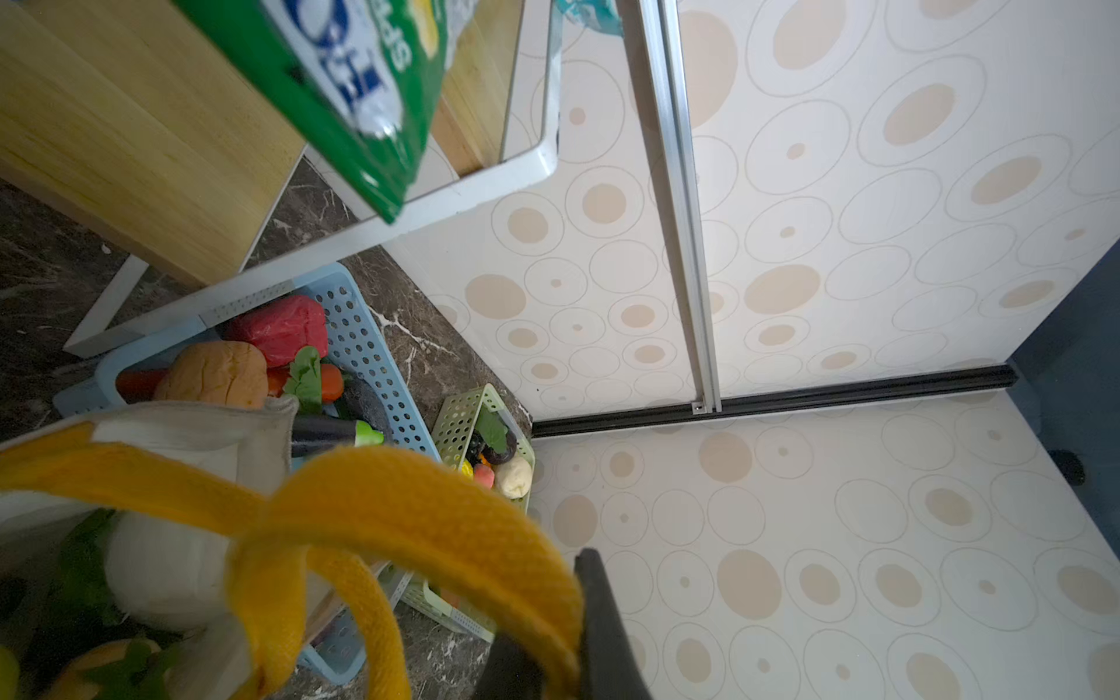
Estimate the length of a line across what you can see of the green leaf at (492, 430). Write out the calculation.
Actual size ≈ 6.5 cm
Edge pixels: (479, 414), (506, 446)
Size in pixels = sqrt((506 - 479)^2 + (446 - 414)^2) = 42 px
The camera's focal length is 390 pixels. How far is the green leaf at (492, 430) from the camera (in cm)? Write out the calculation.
Distance = focal length * actual size / size in pixels = 390 * 6.5 / 42 = 60.4 cm
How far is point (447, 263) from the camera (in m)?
0.620
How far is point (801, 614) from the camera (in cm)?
66.5
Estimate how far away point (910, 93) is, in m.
0.395
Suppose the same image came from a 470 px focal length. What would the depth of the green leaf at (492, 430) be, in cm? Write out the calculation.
Distance = focal length * actual size / size in pixels = 470 * 6.5 / 42 = 72.7 cm
